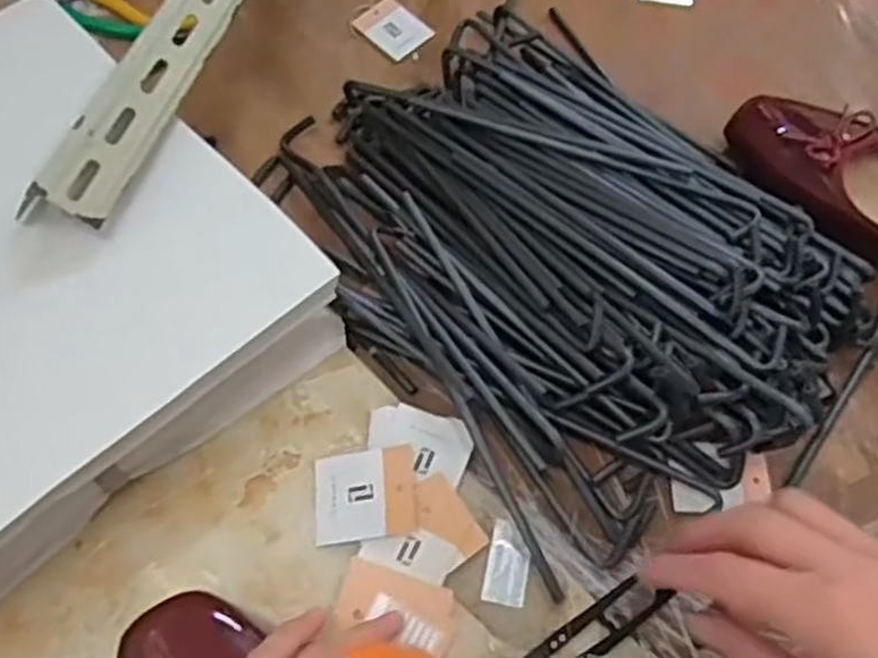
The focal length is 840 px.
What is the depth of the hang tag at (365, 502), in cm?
41.8
